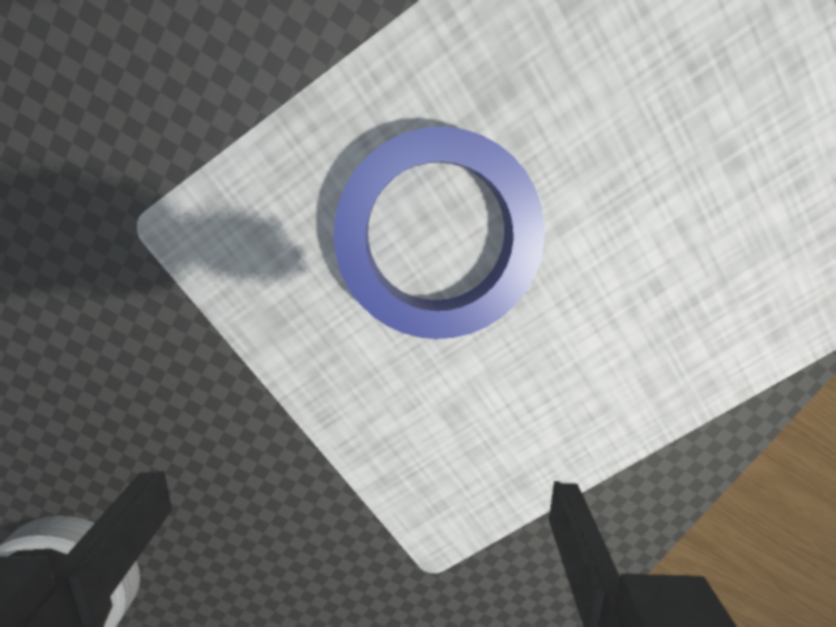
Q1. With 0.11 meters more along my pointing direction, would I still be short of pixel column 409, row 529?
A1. yes

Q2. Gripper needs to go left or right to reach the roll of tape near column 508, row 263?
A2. The answer is right.

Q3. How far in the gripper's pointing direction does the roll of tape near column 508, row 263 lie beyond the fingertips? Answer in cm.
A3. Around 14.8 centimeters forward.

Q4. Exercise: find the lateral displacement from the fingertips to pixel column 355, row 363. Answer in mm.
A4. Should be 27 millimeters to the left.

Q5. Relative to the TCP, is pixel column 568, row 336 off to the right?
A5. yes

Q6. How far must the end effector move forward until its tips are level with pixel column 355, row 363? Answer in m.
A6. It's 0.165 meters.

